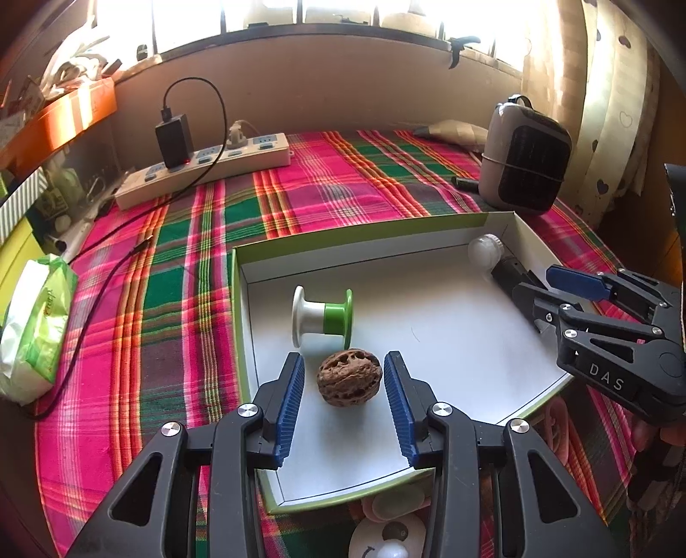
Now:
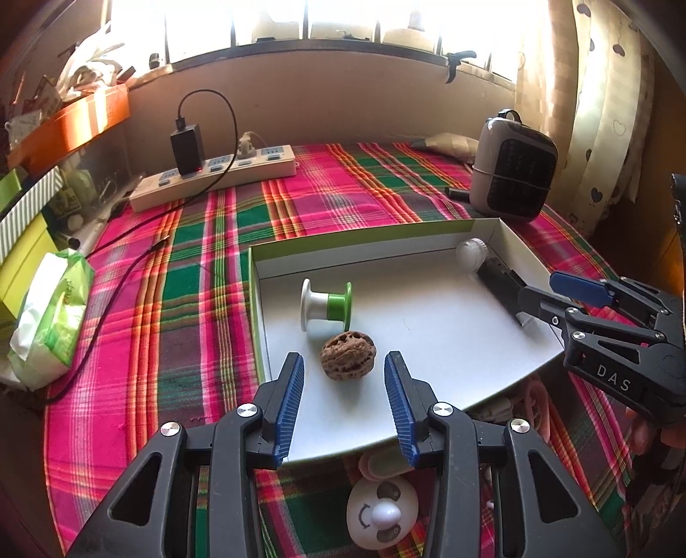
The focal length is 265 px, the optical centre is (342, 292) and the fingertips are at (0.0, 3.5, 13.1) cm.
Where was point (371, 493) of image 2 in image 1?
[376, 535]
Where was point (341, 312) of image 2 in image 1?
[341, 325]
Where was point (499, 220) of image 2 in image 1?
[513, 213]
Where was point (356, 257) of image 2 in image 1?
[357, 256]
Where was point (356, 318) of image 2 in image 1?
[358, 329]
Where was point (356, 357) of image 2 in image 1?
[359, 382]
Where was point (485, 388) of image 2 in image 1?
[503, 407]
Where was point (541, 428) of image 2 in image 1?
[559, 449]
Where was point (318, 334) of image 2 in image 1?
[314, 349]
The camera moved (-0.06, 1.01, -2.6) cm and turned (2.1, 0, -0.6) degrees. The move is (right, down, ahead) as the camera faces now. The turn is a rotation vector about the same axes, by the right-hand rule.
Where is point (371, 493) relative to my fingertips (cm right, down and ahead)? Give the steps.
In image 1: (376, 535)
Lens distortion: too large to triangulate
Depth: about 9.6 cm
Right of the camera: about 1.3 cm
Down from the camera: about 9.3 cm
From the fingertips = (right, down, depth) - fingertips = (1.3, 9.3, 9.6) - (0.0, 3.5, 13.1) = (1.3, 5.8, -3.5) cm
Between the fingers? no
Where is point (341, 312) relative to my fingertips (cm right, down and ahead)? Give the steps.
In image 1: (341, 325)
Lens distortion: small
With the camera's turn undone = (341, 325) rotated by (-2.1, 0, 0.6) degrees = (341, 335)
Parallax in y = 335 - 312 = 23 px
Pixels from centre = 335 - 292 = 43 px
Depth = (focal length * move down - pixels from centre * move ahead) / parallax = (265 * 1.01 - 43 * (-2.6)) / 23 = (267.65 - (-111.8)) / 23 = 379.45 / 23 = 16.5 cm
Right of the camera = (x - centre x) * depth / focal length = (341 - 342) * 16.5 / 265 = -0.1 cm
Down from the camera = (y - centre y) * depth / focal length = (312 - 292) * 16.5 / 265 = 1.2 cm
From the fingertips = (right, down, depth) - fingertips = (-0.1, 1.2, 16.5) - (0.0, 3.5, 13.1) = (-0.1, -2.3, 3.4) cm
Between the fingers? no
